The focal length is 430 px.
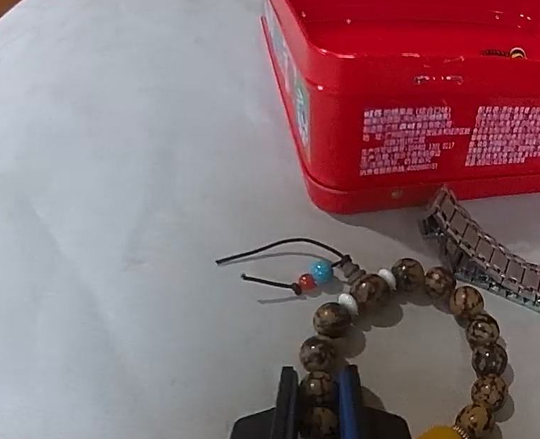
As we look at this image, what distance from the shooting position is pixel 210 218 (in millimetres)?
175

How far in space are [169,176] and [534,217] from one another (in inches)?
6.51

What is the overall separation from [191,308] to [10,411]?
7.7 cm

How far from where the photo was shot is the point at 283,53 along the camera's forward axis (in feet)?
0.658

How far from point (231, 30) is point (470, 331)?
0.297 metres

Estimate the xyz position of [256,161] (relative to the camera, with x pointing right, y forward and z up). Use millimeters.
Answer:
(-7, 199, 27)

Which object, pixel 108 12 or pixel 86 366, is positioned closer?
pixel 86 366

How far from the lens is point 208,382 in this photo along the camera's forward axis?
125 millimetres

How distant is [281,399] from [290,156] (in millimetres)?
127

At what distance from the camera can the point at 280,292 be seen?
5.78 inches

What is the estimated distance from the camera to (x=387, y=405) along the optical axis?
114 millimetres

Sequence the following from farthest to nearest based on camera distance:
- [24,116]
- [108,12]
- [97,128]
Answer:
[108,12] > [24,116] > [97,128]

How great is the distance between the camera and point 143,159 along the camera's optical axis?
0.687 ft

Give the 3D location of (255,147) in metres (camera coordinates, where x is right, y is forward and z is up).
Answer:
(-0.007, 0.208, 0.035)

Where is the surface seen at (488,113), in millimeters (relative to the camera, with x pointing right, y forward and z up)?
(80, 144, 41)

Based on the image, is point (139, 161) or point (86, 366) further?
point (139, 161)

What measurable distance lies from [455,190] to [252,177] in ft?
0.289

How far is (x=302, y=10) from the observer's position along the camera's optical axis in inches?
12.69

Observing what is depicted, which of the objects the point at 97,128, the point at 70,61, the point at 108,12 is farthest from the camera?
the point at 108,12

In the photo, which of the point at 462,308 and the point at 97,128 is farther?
the point at 97,128

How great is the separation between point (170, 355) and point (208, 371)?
15 mm

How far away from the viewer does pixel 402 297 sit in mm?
140

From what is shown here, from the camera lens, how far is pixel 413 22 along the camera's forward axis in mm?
330
